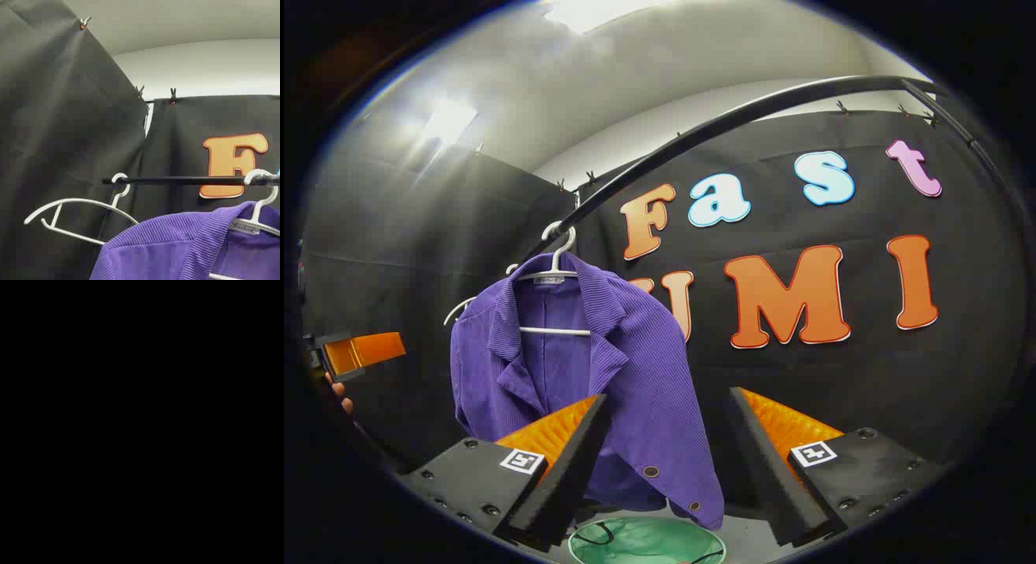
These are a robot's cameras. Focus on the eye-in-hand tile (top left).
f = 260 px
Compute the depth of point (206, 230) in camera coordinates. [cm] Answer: roughly 30.1cm
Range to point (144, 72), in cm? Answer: roughly 266.4cm
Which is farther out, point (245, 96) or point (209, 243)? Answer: point (245, 96)
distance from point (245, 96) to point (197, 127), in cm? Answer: roughly 30.1cm
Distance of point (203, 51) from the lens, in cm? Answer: roughly 245.4cm
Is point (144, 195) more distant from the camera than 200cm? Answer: no
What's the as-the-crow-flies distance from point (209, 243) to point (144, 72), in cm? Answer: roughly 256.5cm
